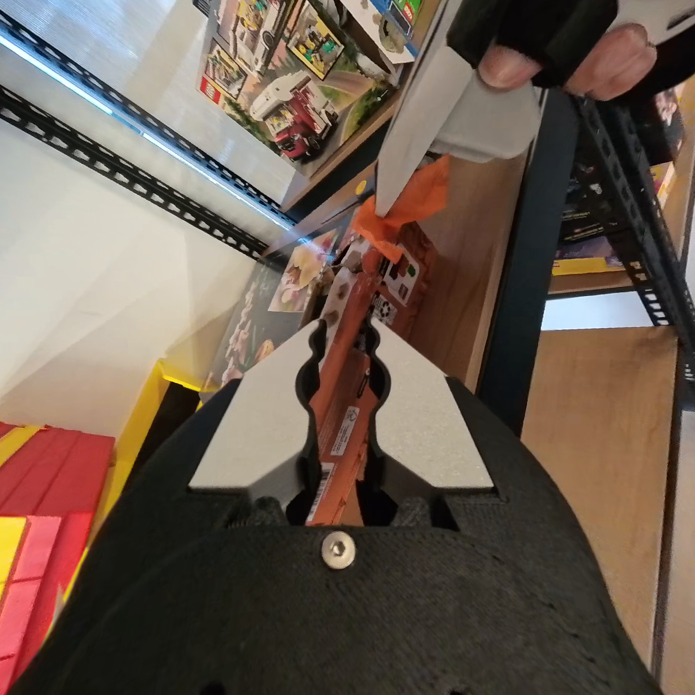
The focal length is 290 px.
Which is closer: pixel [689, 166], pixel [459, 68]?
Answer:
Pixel [459, 68]
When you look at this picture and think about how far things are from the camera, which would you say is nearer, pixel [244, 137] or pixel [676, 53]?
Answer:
Pixel [676, 53]
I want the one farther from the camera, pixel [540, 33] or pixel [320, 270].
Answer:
Pixel [320, 270]
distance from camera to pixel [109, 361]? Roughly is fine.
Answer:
56 cm
